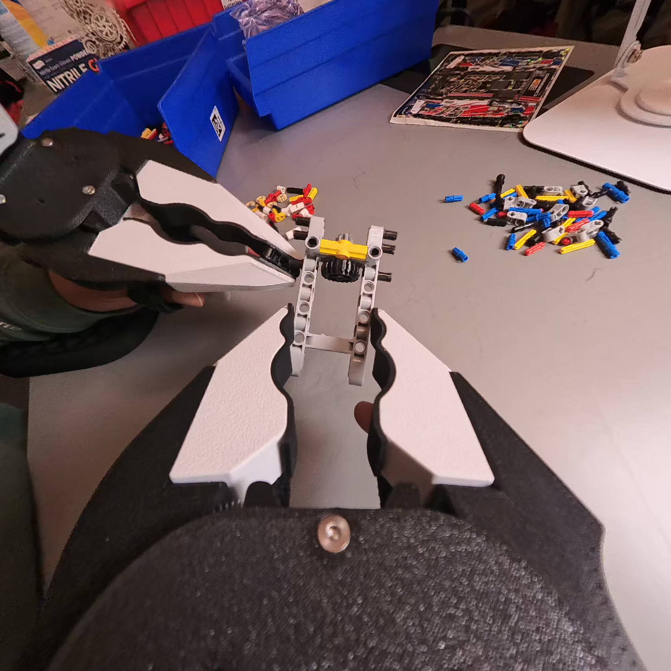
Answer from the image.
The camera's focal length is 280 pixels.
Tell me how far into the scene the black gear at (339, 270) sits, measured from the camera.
14.7 cm

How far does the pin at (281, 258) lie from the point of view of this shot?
15.5 cm

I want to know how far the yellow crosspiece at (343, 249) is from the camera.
14.5 cm

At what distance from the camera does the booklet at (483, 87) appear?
36.4 cm

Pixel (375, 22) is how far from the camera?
36.8 cm

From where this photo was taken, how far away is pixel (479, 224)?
25.1 cm

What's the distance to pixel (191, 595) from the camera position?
4.3 cm

